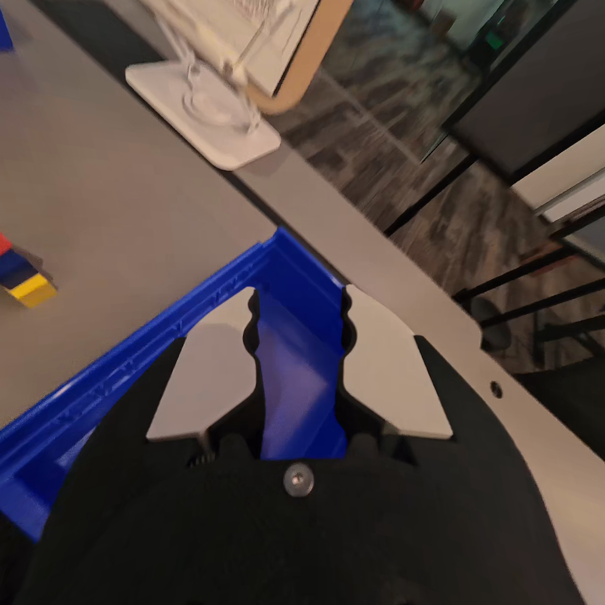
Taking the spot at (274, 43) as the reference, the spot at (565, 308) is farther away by 215.8 cm.
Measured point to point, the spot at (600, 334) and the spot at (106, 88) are 389.6 cm apart.
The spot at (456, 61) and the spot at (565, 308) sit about 504.5 cm from each other.
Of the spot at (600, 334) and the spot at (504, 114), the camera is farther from the spot at (600, 334).
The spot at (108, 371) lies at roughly 18.2 cm from the camera.
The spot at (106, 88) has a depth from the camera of 38.0 cm.
